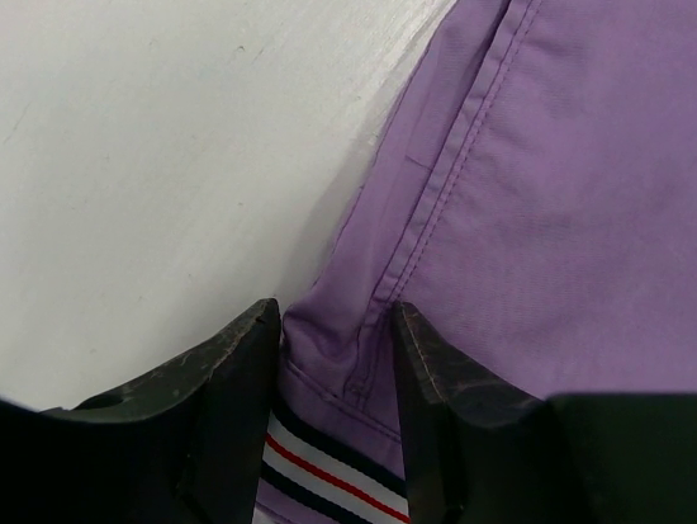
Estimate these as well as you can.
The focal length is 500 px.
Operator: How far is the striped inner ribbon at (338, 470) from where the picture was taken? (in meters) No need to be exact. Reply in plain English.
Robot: Along the camera's viewing axis, the striped inner ribbon at (338, 470) is 0.16 m out.
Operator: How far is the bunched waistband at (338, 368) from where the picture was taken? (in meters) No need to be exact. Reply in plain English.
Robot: Along the camera's viewing axis, the bunched waistband at (338, 368) is 0.15 m out.
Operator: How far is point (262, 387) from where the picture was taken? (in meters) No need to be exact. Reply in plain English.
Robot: Along the camera's viewing axis, point (262, 387) is 0.12 m out.
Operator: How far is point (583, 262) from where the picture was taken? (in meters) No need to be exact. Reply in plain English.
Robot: Along the camera's viewing axis, point (583, 262) is 0.14 m out.
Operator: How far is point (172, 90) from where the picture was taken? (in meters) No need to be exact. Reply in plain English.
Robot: Along the camera's viewing axis, point (172, 90) is 0.14 m out.
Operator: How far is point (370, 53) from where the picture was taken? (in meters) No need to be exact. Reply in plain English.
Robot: Along the camera's viewing axis, point (370, 53) is 0.14 m out.
